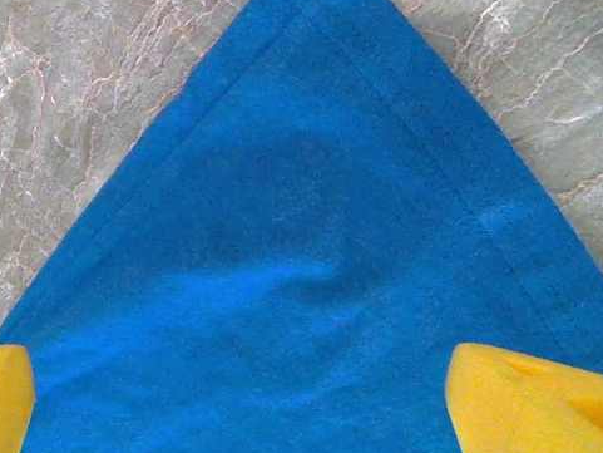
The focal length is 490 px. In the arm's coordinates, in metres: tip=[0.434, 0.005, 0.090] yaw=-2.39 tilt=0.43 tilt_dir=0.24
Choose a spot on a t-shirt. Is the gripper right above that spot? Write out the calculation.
T-shirt: at (332, 200)
Where the gripper would land: (318, 246)
Error right in the picture ≈ 0.004 m
Error up in the picture ≈ 0.016 m
Picture right, in the arm's axes = (cos(yaw), sin(yaw)) = (cos(-2.39), sin(-2.39)) = (-0.731, -0.683)
Picture up, in the arm's axes = (-sin(yaw), cos(yaw)) = (0.683, -0.731)
Move = error right · picture right + error up · picture up = 0.004 · (-0.731, -0.683) + 0.016 · (0.683, -0.731) = (0.008, -0.014) m
New position = tip + move = (0.434, 0.005) + (0.008, -0.014) = (0.442, -0.009) m
Length of the move = √(0.008² + (-0.014)²) = 0.016 m
Lined up (within 0.02 m)? 0.016 < 0.02, so yes
